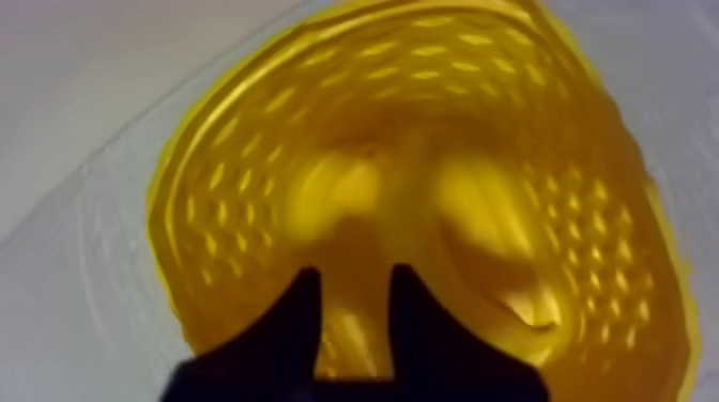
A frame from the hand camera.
[request] Give me the range from the camera to the spot at pixel (x=692, y=288).
[reply] Close to 8.3 in.
[request] How far is the spot at pixel (x=120, y=320) to the spot at pixel (x=150, y=161)?
[reply] The distance is about 4.9 in.
[request] does the spot at pixel (x=564, y=37) sit further than 5 in away from the lens
Write 1 for yes and 0 for no.
[reply] 1
